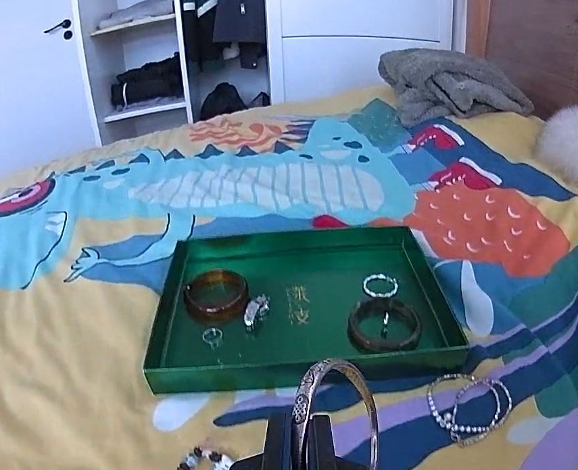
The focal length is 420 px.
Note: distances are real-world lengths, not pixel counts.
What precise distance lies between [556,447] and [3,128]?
264.7 cm

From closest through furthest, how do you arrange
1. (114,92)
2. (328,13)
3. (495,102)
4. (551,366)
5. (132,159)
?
(551,366) → (495,102) → (132,159) → (328,13) → (114,92)

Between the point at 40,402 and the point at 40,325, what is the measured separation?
128mm

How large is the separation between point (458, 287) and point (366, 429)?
0.673 ft

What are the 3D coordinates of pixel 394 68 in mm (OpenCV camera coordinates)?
(260, -432, 981)

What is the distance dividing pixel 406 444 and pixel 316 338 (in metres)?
0.147

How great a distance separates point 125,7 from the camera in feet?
5.780

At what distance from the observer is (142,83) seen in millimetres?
1615

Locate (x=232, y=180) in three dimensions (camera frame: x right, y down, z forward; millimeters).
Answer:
(-100, -100, 743)

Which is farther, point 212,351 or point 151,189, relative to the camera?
point 151,189

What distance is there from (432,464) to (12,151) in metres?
2.559

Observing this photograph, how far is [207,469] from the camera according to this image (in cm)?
28.9

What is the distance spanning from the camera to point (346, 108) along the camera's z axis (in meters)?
1.180

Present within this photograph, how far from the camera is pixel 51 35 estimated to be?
1.758 meters

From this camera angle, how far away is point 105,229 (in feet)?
2.118

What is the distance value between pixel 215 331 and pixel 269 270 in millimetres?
120

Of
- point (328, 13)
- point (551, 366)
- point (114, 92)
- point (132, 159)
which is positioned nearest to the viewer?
point (551, 366)

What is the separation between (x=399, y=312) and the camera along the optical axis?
1.426 feet

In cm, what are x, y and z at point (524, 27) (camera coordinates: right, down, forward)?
(67.8, -65.9, 99.2)

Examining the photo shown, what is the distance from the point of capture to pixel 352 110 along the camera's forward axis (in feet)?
3.754

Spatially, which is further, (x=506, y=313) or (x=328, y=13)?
(x=328, y=13)

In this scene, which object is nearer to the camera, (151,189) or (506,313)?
(506,313)

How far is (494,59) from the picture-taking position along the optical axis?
1.192 m
